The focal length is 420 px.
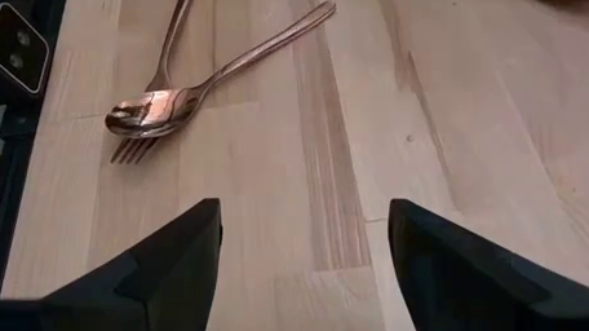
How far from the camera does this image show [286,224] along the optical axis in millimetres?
210

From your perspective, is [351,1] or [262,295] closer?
[262,295]

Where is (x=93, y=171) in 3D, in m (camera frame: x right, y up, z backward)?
(-0.113, -0.003, -0.228)

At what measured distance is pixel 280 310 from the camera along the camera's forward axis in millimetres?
192

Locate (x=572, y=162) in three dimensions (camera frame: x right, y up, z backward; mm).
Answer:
(138, 2, -216)

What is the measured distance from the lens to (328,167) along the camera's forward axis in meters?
0.22

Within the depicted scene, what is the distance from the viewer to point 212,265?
94mm

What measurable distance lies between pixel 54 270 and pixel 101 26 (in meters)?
0.17

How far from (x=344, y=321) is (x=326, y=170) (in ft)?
0.24

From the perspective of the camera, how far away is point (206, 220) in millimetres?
89

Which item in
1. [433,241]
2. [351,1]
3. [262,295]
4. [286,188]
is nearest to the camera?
[433,241]

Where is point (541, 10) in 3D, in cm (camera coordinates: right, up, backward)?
(15.0, 9.4, -25.9)

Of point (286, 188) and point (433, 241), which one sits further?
point (286, 188)

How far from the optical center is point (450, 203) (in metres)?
0.21

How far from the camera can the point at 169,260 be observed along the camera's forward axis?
0.07m

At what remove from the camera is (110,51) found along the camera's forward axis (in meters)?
0.27

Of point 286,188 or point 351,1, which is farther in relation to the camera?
point 351,1

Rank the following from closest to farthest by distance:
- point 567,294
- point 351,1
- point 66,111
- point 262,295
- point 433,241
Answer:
point 567,294
point 433,241
point 262,295
point 66,111
point 351,1

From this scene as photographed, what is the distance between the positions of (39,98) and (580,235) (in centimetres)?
29.9

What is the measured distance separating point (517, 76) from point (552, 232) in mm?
89

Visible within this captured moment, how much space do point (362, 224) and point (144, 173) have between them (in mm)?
119

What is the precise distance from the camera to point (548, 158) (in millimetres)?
218

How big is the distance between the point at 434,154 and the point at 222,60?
0.14 m
